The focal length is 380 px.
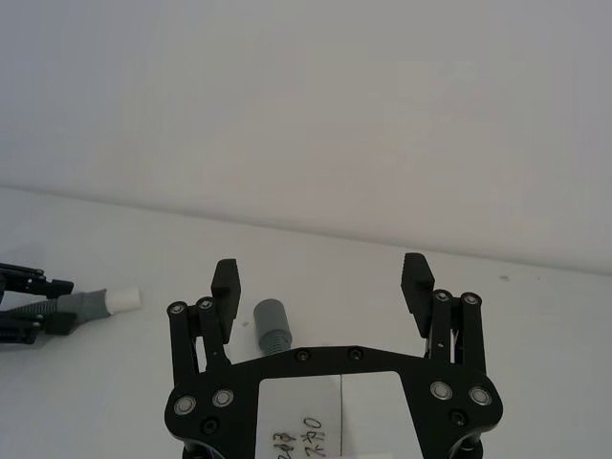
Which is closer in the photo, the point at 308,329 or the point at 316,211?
the point at 308,329

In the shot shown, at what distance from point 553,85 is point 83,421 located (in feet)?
1.546

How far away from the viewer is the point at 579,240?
1.375 feet

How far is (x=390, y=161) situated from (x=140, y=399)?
316 mm

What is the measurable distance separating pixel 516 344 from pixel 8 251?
518mm

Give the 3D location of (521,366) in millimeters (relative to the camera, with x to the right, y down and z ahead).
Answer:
(180, 116, 314)

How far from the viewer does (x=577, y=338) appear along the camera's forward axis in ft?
1.124

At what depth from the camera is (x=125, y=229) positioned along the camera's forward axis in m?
0.439

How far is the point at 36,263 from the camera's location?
390 mm

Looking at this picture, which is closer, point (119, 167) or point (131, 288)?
point (131, 288)

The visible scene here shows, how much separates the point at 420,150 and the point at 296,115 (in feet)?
0.440

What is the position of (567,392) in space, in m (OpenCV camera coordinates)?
(0.206, 0.130, 0.296)

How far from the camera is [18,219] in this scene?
0.447 m

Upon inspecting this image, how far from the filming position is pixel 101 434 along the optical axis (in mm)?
252

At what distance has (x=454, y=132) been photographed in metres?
0.375

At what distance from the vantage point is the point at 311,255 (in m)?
0.412

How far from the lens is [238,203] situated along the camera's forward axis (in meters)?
0.464

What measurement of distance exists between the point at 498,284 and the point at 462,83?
0.210 meters

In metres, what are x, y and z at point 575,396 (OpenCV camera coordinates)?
(0.211, 0.132, 0.294)

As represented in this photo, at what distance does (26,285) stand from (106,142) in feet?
0.686

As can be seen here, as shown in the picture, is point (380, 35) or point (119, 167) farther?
point (119, 167)
